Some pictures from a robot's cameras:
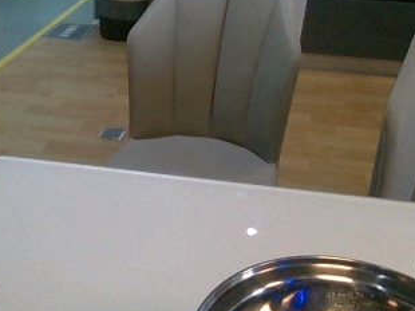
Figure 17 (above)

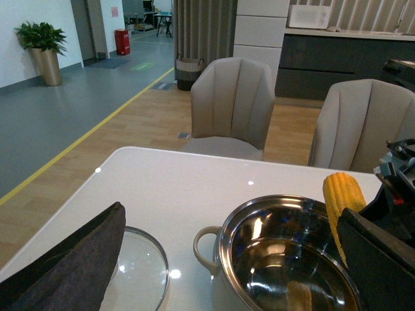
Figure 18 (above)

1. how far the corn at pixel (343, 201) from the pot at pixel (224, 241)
0.168 m
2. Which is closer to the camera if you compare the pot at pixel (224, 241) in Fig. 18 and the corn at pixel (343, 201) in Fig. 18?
the corn
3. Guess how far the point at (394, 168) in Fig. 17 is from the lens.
1.170 m
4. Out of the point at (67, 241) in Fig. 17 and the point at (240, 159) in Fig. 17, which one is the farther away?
the point at (240, 159) in Fig. 17
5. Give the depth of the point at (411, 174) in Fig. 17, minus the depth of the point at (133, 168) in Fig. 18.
0.409 m
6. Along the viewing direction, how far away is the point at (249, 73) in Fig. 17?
1.474 m
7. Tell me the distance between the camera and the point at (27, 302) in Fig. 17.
0.572 m
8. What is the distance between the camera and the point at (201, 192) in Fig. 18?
0.682 m
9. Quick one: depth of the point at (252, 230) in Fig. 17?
0.728 m
